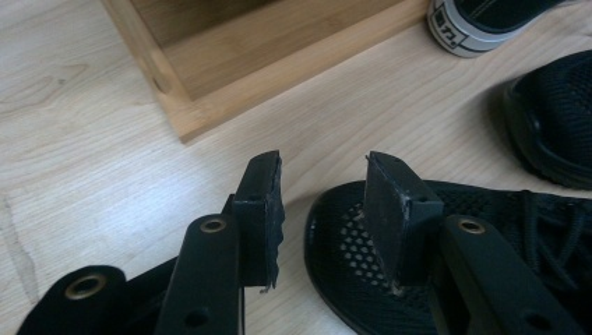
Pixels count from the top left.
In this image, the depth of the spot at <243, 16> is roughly 24.8 centimeters.
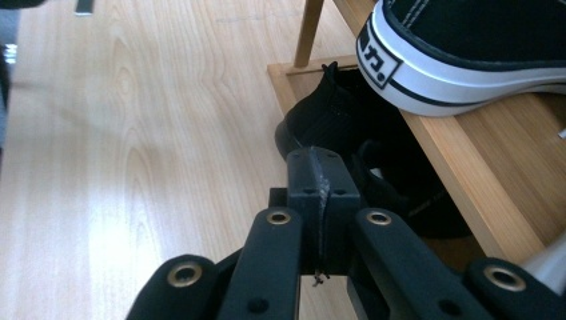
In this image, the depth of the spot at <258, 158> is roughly 33.7 centimeters.
